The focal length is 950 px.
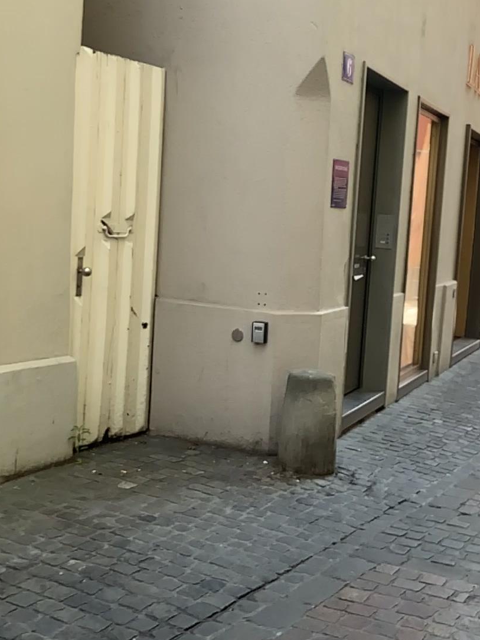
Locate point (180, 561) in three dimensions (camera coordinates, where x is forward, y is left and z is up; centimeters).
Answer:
(381, 23, -97)

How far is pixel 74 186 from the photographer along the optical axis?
5.03 m

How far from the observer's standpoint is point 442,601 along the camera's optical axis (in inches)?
138

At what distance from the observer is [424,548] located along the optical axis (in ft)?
13.5

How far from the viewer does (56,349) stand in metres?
4.99

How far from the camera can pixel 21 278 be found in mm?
4726

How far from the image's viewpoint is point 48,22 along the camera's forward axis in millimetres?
4694

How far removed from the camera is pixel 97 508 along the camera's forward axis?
435 cm

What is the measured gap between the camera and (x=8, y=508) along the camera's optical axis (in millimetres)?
4261

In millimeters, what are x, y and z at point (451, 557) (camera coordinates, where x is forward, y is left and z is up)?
(4003, -903, -1018)

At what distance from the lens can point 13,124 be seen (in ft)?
15.0
